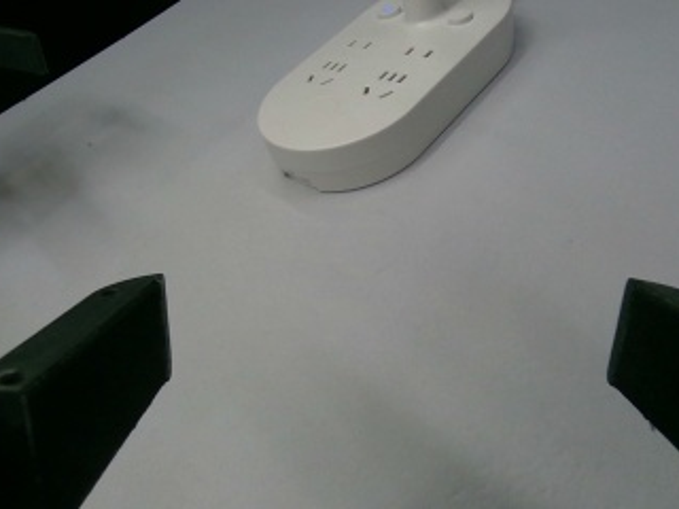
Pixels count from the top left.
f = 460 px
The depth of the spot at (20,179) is 14.9 in.
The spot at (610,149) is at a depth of 8.2 in.
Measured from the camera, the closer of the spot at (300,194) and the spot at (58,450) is the spot at (58,450).
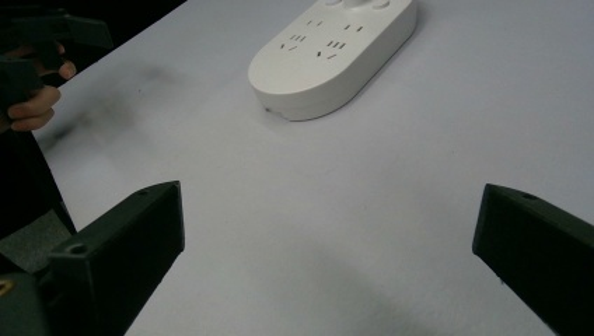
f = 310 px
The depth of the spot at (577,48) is 8.0 in.
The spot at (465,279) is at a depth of 5.8 in.
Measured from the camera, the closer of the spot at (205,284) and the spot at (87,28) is the spot at (205,284).
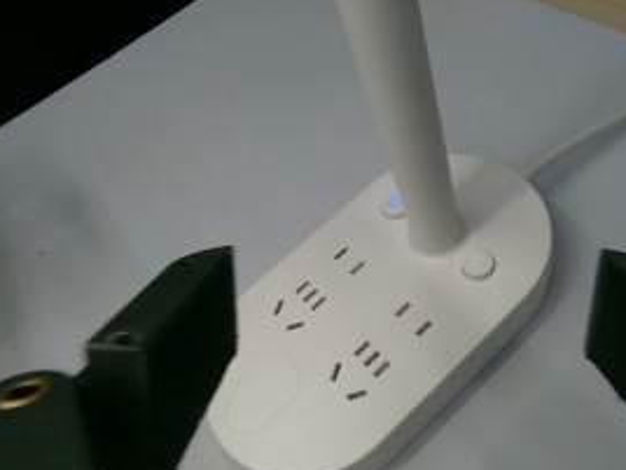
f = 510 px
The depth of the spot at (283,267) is 9.9 in.
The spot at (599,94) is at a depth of 10.9 in.
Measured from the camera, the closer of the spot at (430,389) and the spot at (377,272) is the spot at (430,389).
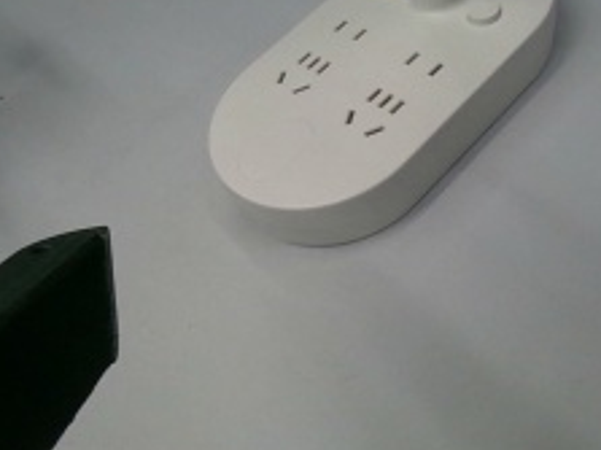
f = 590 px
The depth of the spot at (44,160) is 13.2 in.
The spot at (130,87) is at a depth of 13.5 in.
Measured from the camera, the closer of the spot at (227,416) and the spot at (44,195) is the spot at (227,416).
